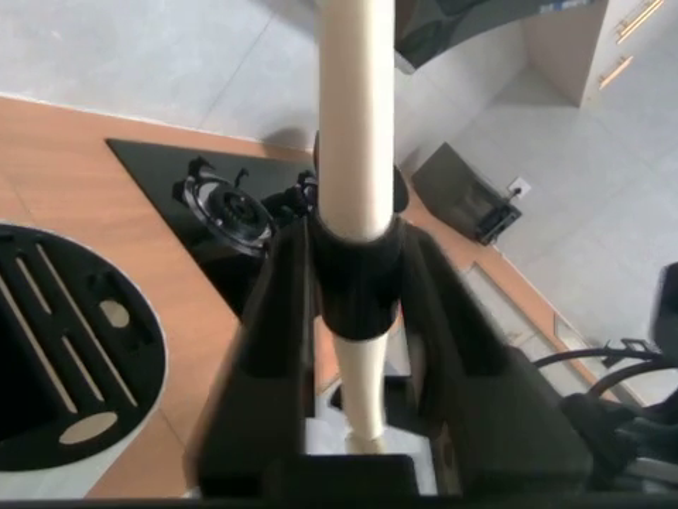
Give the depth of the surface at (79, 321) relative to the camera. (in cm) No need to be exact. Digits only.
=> 24
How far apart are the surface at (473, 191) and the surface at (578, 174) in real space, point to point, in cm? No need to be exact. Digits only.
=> 47
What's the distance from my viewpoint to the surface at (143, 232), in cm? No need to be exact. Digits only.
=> 56
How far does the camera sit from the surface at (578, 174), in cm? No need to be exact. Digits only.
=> 186
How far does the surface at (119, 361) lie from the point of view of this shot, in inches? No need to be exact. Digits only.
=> 9
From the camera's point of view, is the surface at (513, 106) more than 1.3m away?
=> yes
